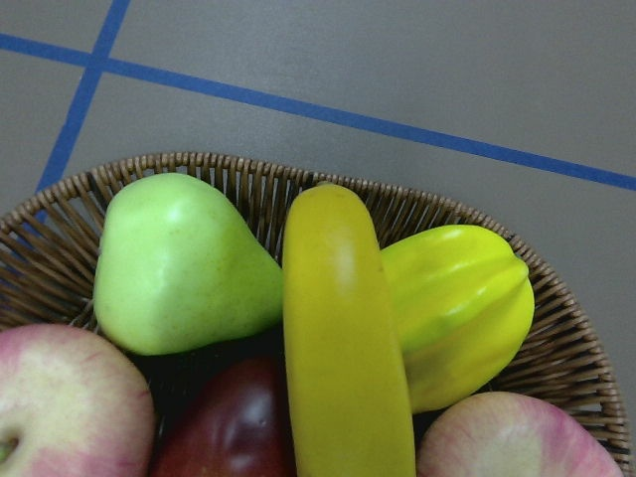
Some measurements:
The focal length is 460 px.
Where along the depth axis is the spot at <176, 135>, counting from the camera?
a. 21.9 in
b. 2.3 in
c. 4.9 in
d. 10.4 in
d
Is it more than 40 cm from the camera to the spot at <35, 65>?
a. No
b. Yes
a
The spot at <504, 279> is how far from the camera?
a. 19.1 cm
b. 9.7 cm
a
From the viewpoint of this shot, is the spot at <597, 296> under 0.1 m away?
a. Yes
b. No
b
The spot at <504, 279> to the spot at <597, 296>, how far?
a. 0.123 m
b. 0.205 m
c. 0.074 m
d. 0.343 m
a
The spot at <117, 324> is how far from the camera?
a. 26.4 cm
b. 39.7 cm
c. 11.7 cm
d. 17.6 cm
d
